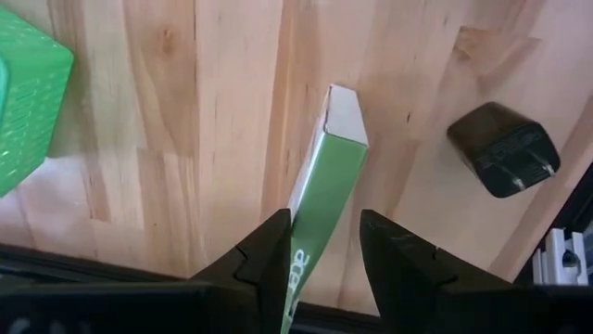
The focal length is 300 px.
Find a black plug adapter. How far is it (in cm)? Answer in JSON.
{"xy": [505, 147], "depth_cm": 12.9}
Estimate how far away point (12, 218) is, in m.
0.238
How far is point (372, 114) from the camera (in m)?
0.171
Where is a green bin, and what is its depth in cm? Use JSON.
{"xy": [22, 110], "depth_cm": 15.1}
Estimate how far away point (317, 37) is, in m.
0.156
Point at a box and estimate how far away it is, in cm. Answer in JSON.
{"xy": [326, 176], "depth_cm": 9.6}
